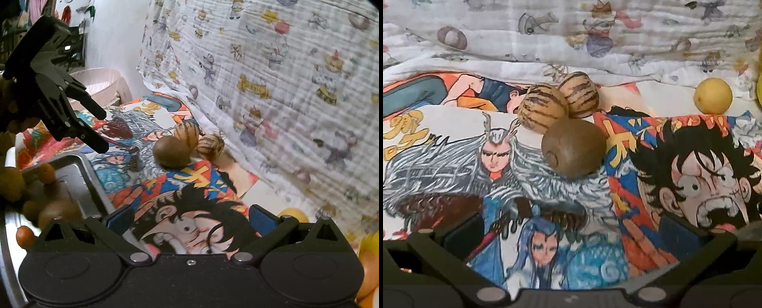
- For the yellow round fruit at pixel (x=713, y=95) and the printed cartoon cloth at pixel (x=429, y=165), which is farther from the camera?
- the yellow round fruit
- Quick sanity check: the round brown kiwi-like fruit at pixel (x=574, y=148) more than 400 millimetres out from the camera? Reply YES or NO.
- NO
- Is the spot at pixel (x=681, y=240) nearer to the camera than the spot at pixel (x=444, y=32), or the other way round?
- the spot at pixel (x=681, y=240)
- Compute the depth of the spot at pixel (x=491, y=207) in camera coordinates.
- 231 millimetres
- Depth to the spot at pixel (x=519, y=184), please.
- 252 millimetres
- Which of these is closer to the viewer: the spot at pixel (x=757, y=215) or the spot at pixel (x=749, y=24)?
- the spot at pixel (x=757, y=215)
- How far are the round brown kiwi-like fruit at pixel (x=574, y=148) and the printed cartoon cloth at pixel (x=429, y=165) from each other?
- 141 millimetres
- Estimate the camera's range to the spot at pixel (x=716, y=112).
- 354 millimetres
